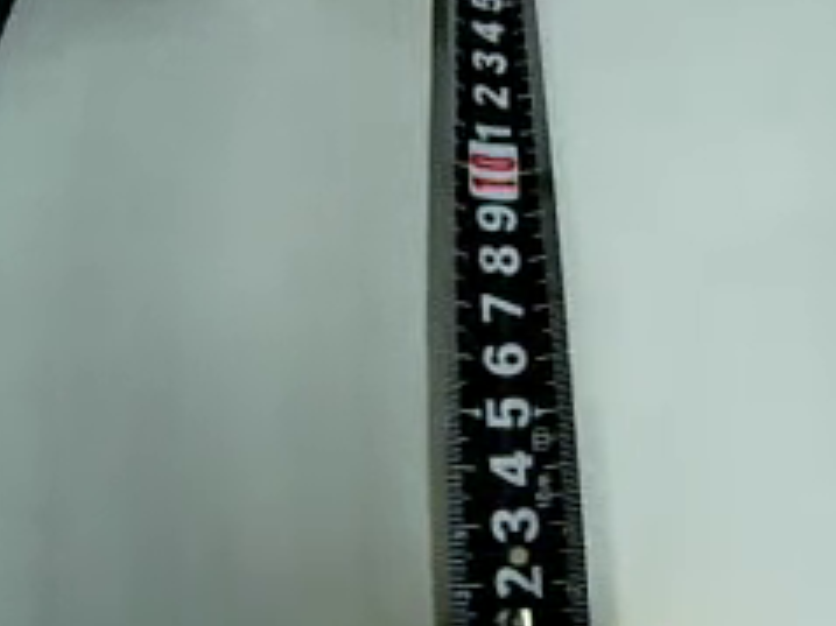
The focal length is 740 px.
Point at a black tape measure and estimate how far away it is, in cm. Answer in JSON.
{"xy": [512, 550], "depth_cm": 11.3}
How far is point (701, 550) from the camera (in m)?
0.130
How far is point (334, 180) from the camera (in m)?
0.159
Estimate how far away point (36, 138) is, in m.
0.170
